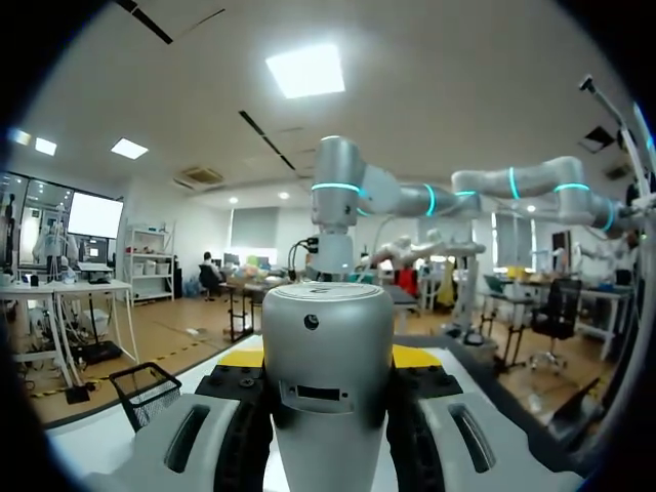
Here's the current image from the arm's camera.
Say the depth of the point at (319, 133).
Approx. 2.522 meters.
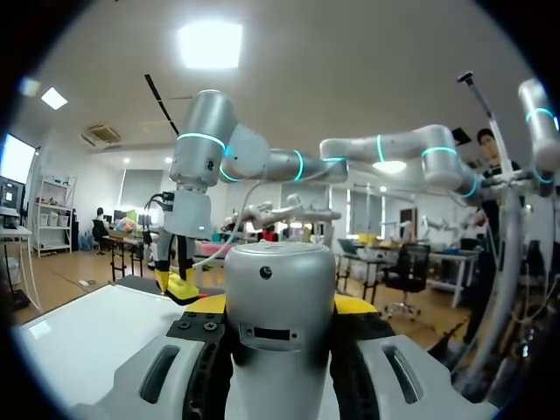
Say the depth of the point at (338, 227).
Approx. 5.136 meters.
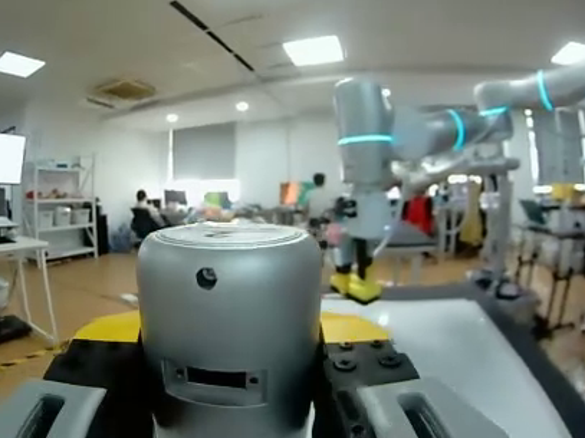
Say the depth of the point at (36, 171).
Approx. 3.063 meters.
